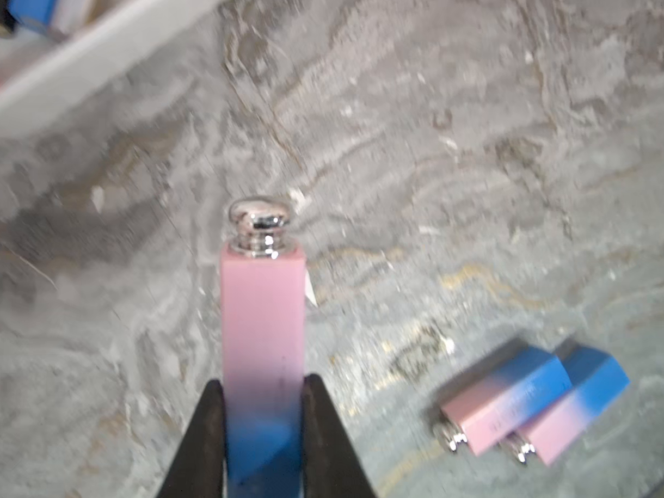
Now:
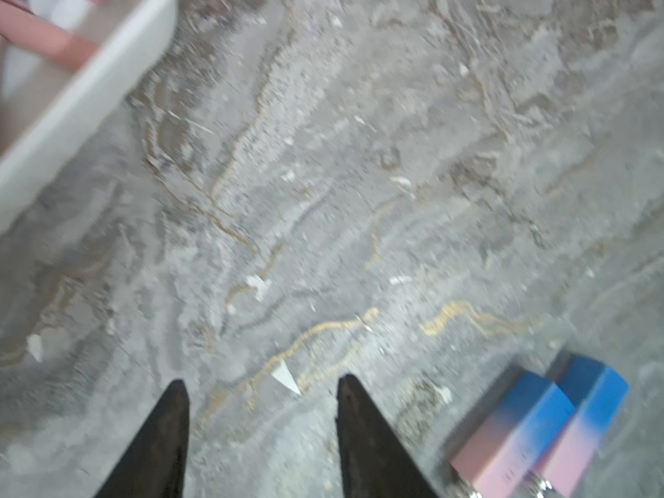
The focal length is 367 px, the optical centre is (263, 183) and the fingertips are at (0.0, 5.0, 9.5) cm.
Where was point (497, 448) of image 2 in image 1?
[489, 400]
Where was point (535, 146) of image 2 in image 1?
[583, 144]
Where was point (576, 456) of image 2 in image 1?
[563, 430]
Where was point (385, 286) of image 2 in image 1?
[413, 232]
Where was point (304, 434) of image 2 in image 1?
[312, 341]
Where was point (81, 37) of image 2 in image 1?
out of view
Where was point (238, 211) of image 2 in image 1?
[294, 129]
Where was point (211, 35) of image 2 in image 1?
out of view
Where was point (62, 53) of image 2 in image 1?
out of view
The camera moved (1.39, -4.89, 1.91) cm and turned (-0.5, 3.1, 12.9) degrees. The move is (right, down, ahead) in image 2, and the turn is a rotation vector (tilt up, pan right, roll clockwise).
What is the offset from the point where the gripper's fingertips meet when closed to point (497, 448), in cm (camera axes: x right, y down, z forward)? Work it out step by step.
Same point in image 1: (489, 400)
Lens distortion: small
Corrected for the turn = (489, 400) rotated by (0.5, -3.1, -12.9) degrees = (502, 337)
Parallax in y = 337 - 448 = -111 px
Pixels from centre = 337 - 183 = 154 px
Depth = (focal length × move down - pixels from centre × move ahead) / parallax = (367 × (-4.89) - 154 × 1.91) / (-111) = (-1794.63 - 294.14) / (-111) = -2088.77 / (-111) = 18.8 cm
Right of the camera ≈ 12.1 cm
Down from the camera ≈ 12.8 cm
Offset = (right, down, depth) - fingertips = (12.1, 12.8, 18.8) - (0.0, 5.0, 9.5) = (12.1, 7.8, 9.3) cm
Between the fingers? no
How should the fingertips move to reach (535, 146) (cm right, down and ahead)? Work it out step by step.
Same point in image 1: (583, 144)
Lens distortion: small
Corrected for the turn = (583, 144) rotated by (0.5, -3.1, -12.9) degrees = (534, 77)
Parallax in y = 77 - 146 = -69 px
Pixels from centre = 77 - 183 = -106 px
Depth = (focal length × move down - pixels from centre × move ahead) / parallax = (367 × (-4.89) - (-106) × 1.91) / (-69) = (-1794.63 - (-202.46)) / (-69) = -1592.17 / (-69) = 23.1 cm
Right of the camera ≈ 17.3 cm
Down from the camera ≈ -2.2 cm
Offset = (right, down, depth) - fingertips = (17.3, -2.2, 23.1) - (0.0, 5.0, 9.5) = (17.3, -7.2, 13.6) cm
Between the fingers? no
